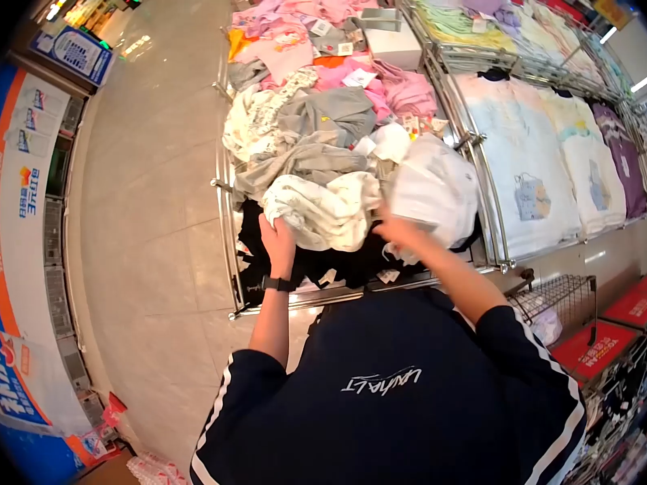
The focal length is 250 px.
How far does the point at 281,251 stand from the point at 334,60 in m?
0.708

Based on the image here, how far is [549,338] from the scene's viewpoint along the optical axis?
756mm

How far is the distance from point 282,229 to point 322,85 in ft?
1.530

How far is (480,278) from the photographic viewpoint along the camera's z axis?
357mm

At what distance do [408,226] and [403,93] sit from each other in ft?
1.523

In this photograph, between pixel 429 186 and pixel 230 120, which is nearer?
pixel 429 186

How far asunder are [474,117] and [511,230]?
411mm

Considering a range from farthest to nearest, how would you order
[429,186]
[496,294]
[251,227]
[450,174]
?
[251,227], [450,174], [429,186], [496,294]

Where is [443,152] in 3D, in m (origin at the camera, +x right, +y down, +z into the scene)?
(0.276, -0.211, 0.499)

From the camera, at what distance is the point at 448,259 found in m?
0.414

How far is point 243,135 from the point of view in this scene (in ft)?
2.201

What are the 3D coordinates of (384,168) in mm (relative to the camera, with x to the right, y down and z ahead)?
(166, -204, 647)

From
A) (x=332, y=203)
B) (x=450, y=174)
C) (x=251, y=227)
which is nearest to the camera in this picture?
(x=450, y=174)

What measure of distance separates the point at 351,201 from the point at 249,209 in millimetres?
330

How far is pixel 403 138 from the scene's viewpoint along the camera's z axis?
0.641 metres

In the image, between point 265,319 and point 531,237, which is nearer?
point 265,319

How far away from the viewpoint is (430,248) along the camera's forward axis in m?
0.454

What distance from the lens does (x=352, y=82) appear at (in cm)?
64.1

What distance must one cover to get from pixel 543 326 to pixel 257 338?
1279 mm

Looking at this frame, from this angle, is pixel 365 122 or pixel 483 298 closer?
pixel 483 298

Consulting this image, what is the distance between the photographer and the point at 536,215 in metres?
0.621

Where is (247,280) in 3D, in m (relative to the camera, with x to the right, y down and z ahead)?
(-0.229, 0.114, 0.719)

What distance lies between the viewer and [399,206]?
41.1cm
